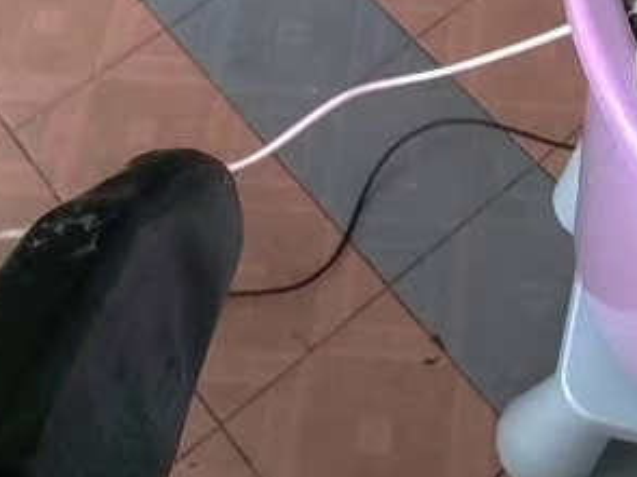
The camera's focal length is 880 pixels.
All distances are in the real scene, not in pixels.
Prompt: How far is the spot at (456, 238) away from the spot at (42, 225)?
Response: 791 millimetres.

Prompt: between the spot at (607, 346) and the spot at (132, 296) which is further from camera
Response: The spot at (607, 346).

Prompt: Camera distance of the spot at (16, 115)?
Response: 982 millimetres.

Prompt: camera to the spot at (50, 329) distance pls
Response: 67 millimetres.

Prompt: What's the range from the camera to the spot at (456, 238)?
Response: 854 millimetres.

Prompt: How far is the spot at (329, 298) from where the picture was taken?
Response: 861 millimetres.

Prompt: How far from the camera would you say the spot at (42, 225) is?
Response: 78 millimetres.

